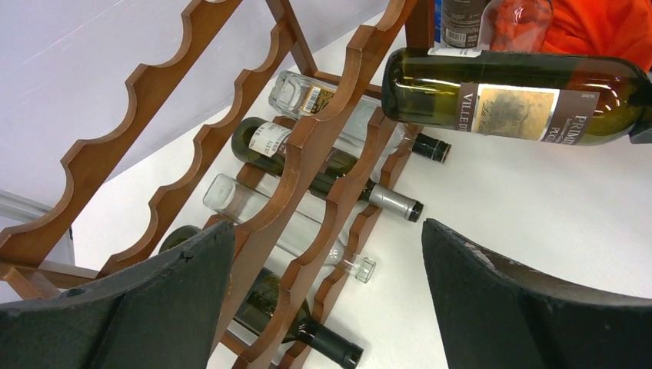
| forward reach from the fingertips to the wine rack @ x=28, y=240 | 69 millimeters |
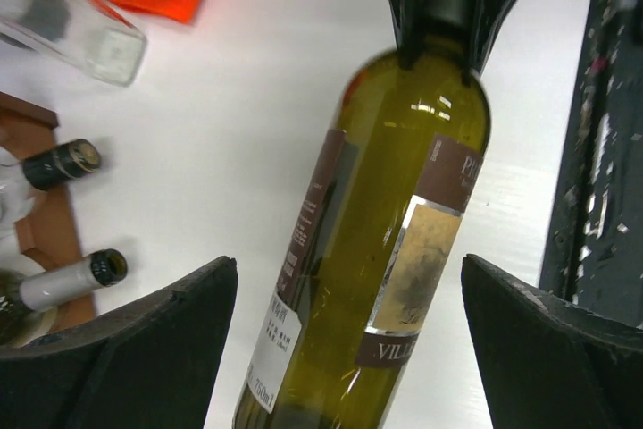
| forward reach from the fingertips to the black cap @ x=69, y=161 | 144 millimeters |
